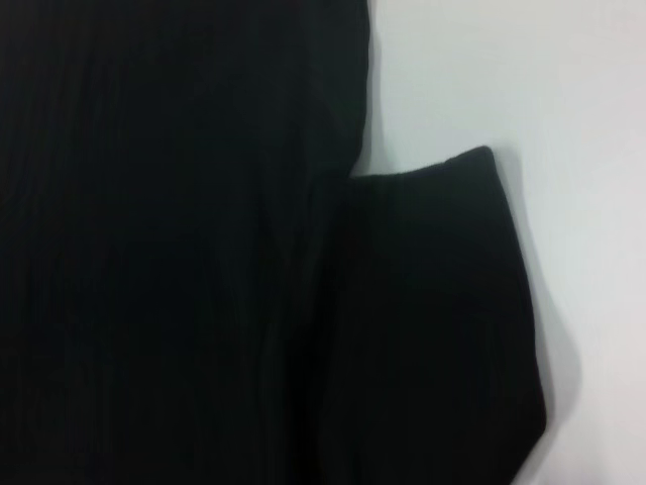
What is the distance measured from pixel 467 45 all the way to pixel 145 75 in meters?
0.215

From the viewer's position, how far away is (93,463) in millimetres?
304

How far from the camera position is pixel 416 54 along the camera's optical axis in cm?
29.0

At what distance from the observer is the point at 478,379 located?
22.5 centimetres

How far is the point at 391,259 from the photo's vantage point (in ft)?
0.853

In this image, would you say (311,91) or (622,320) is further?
(311,91)

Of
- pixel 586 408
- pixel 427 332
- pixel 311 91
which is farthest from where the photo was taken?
pixel 311 91

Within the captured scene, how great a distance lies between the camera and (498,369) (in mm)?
223

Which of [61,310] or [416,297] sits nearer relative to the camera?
[416,297]

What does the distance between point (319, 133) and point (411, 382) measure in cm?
13.1

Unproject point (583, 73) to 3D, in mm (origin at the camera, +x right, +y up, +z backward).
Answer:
(101, 68, -244)

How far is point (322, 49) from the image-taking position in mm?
321

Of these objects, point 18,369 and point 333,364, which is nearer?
point 333,364

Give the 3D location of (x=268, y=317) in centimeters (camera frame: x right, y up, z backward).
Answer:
(-2.8, -3.4, -28.0)

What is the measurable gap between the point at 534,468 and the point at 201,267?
0.593ft

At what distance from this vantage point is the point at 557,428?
8.10 inches

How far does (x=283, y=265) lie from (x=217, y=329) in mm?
45

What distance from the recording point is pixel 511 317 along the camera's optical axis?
8.93 inches

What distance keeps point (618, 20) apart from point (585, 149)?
0.056 metres

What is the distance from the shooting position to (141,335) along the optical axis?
12.38 inches

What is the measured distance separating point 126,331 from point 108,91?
176mm

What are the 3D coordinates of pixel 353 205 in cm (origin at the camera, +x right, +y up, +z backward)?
(1.1, 1.8, -27.8)

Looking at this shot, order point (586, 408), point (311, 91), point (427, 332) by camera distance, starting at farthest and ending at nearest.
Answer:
point (311, 91) > point (427, 332) > point (586, 408)
